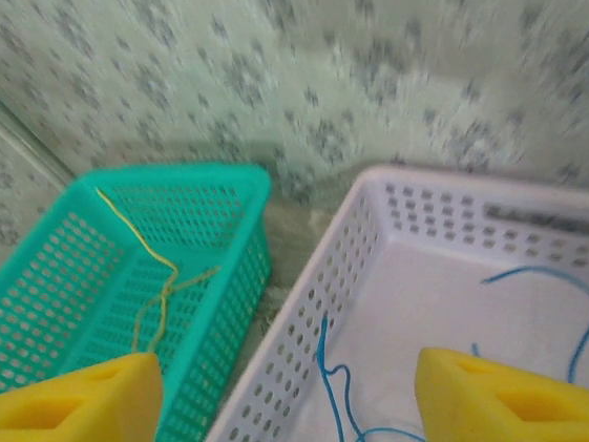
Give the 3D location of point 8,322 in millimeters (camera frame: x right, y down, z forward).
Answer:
(-272, 97, 382)

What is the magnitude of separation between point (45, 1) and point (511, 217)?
432 millimetres

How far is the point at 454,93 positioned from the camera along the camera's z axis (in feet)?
0.871

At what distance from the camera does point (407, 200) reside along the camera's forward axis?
330mm

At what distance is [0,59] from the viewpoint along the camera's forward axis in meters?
0.477

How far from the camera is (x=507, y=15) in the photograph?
21.6cm

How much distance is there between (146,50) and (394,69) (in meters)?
0.221

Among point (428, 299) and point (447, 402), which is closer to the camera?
point (447, 402)

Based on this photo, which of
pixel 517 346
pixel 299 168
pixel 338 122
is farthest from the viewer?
pixel 299 168

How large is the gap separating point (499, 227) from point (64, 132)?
55.9 cm

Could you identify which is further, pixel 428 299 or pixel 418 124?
pixel 428 299

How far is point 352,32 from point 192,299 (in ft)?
0.954

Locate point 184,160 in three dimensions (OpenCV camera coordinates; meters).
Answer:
(-0.130, -0.072, 0.479)

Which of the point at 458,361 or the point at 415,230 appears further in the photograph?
the point at 415,230

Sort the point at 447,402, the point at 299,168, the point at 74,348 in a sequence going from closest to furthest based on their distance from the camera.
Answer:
the point at 447,402 < the point at 299,168 < the point at 74,348

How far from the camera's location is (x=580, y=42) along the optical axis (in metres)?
0.212

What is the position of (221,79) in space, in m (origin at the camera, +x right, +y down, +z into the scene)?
(-0.062, -0.121, 0.345)

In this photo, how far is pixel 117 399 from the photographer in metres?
0.072

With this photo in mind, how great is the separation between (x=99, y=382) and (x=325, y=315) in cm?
25.2

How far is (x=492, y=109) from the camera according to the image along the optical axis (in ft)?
0.862

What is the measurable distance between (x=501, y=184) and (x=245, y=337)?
9.55 inches

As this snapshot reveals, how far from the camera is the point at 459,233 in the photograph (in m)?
0.328

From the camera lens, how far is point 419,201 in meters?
0.323
